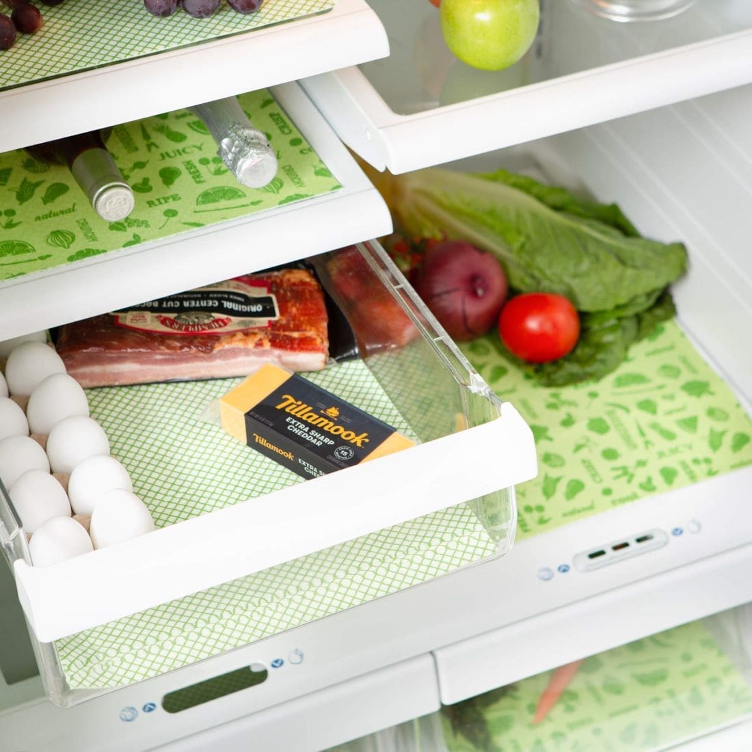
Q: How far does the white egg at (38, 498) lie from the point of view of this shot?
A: ~1.16 m
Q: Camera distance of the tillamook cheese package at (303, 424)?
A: ~1.24 m
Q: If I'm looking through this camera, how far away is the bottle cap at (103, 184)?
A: ~1.20 m
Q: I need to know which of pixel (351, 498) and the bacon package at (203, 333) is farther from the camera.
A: the bacon package at (203, 333)
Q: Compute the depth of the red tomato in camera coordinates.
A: ~1.60 m
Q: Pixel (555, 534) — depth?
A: ~1.46 m
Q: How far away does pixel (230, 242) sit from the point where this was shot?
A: ~1.23 m
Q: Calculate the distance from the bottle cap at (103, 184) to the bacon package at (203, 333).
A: ~0.18 m
